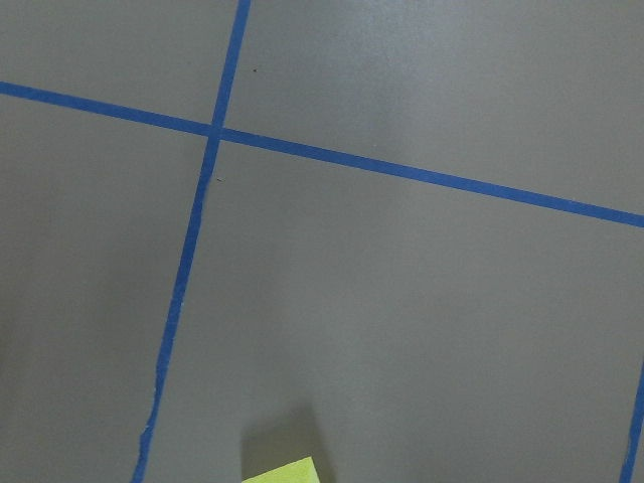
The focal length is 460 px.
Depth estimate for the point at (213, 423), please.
15.0 in.

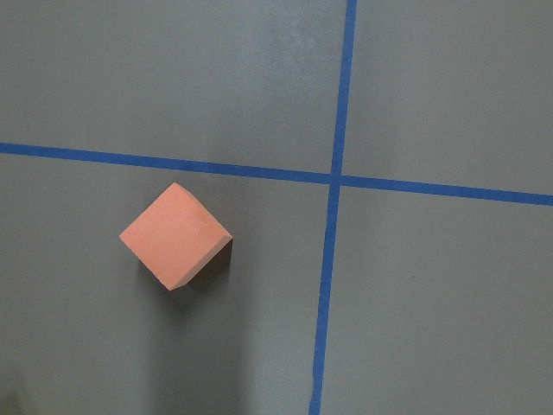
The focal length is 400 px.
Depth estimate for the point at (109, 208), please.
14.9 in.

